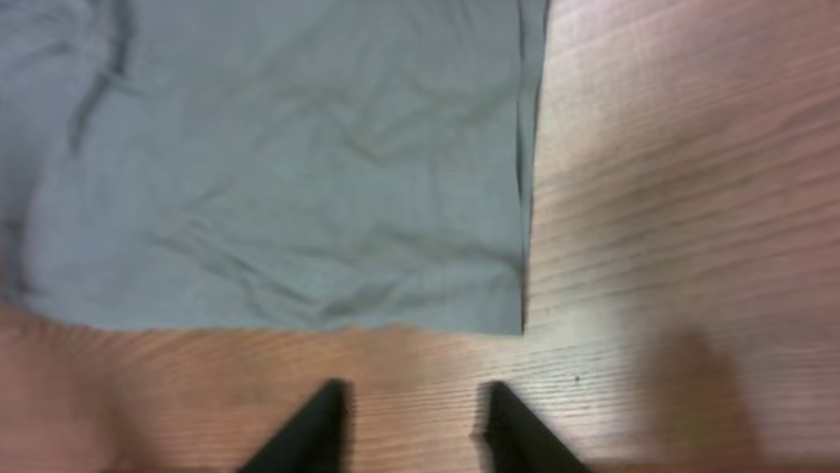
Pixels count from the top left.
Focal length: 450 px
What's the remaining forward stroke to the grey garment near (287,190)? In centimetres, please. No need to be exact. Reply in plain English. Only counting the approach direction, the grey garment near (287,190) is forward of the fingertip plane by 21 cm.
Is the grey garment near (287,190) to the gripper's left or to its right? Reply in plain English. To grasp the grey garment near (287,190), the jaws have to slide left.
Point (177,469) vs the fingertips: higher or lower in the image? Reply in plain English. In the image, point (177,469) appears lower than the fingertips.
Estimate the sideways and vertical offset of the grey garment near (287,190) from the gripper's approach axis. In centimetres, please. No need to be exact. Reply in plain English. Aligning the claw with the grey garment near (287,190) in the gripper's frame takes 8 cm left and 2 cm down.
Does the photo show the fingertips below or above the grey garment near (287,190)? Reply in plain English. In the photo, the fingertips are below the grey garment near (287,190).
